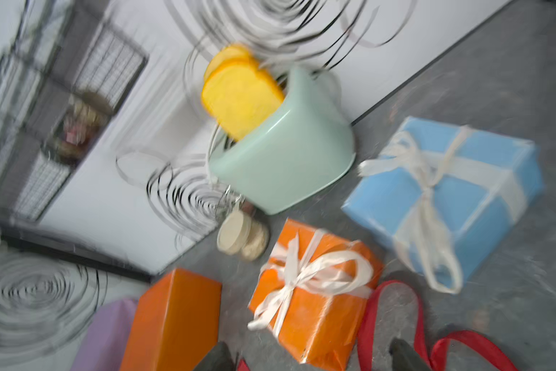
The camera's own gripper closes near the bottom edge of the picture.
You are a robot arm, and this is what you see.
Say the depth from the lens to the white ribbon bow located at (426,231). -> ~0.214 m
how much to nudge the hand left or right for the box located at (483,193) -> right by 0.148 m
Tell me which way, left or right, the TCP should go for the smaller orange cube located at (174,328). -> left
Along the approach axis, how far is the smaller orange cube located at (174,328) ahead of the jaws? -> ~0.226 m
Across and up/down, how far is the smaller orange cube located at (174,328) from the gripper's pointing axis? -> left by 0.236 m, down by 0.262 m
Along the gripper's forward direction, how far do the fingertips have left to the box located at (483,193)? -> ~0.131 m
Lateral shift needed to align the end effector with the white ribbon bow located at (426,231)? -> right by 0.102 m
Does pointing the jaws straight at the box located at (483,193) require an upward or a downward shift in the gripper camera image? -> up
